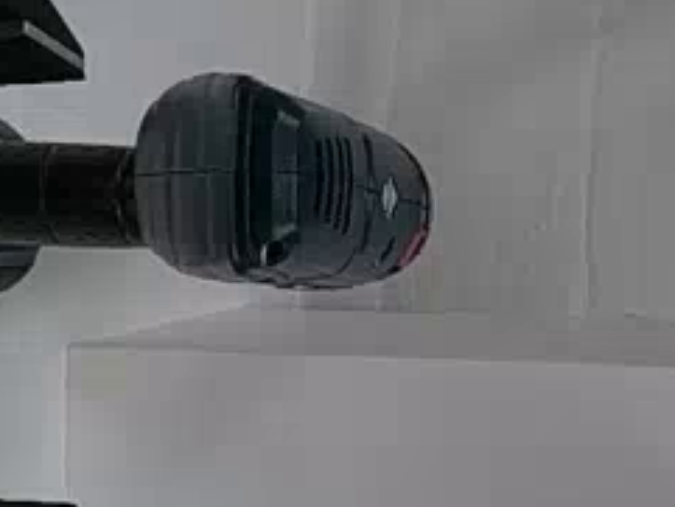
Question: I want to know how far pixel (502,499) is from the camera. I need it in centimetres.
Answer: 27.2 centimetres

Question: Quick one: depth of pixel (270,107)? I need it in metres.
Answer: 0.119 metres

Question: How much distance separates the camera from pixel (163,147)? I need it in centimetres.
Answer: 12.1 centimetres

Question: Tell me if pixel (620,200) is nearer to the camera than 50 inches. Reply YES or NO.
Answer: YES

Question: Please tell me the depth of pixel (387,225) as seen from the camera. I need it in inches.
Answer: 6.2 inches

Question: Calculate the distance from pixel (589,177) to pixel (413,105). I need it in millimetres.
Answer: 267 millimetres

